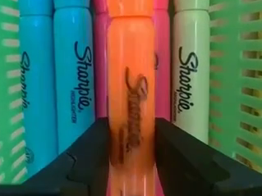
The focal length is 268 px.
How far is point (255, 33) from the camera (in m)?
0.097
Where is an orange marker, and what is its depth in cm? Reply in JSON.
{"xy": [131, 30], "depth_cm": 8.3}
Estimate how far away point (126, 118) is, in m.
0.088
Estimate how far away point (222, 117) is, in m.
0.115
